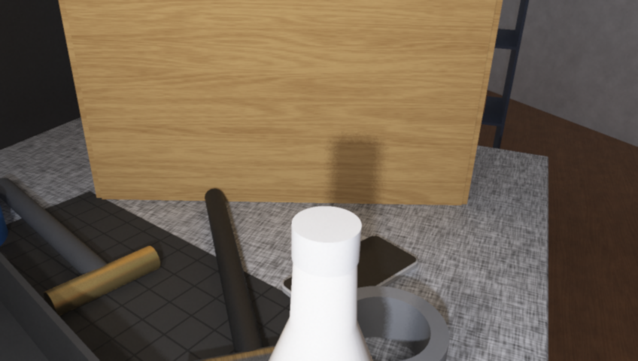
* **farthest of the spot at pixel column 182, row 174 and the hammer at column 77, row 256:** The spot at pixel column 182, row 174.
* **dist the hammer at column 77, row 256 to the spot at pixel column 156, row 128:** 190 millimeters.
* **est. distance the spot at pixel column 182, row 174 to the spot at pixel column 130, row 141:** 77 millimeters.
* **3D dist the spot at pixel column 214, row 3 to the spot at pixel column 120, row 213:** 293 millimeters.
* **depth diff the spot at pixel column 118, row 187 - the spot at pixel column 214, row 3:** 106 millimeters.
